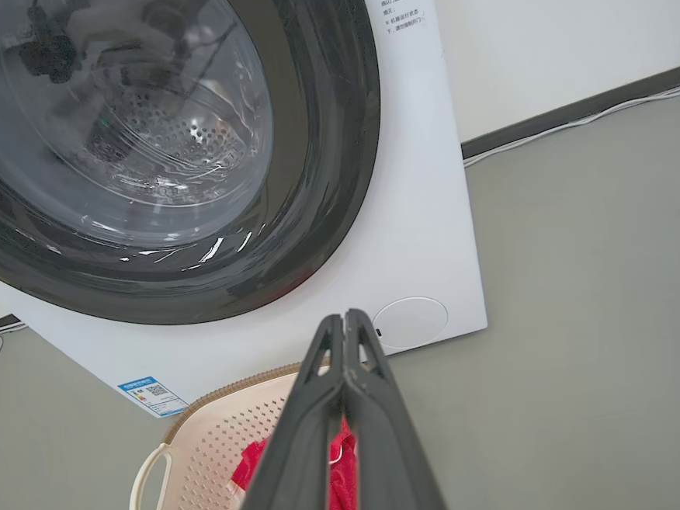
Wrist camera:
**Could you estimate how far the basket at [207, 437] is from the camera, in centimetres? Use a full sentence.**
Relative to the camera, the basket at [207, 437] sits at a depth of 50.1 cm.

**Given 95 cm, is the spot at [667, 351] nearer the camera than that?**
yes

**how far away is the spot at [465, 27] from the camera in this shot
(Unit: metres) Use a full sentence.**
From the lens, the spot at [465, 27] is about 0.687 m away.

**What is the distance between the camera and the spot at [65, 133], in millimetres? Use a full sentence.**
Seen from the camera, the spot at [65, 133] lies at a depth of 384 mm.

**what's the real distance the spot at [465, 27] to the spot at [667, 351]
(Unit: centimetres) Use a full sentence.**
As the crow flies, the spot at [465, 27] to the spot at [667, 351] is 60.9 cm.

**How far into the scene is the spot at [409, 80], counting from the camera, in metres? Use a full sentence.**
The spot at [409, 80] has a depth from the camera of 0.320 m.

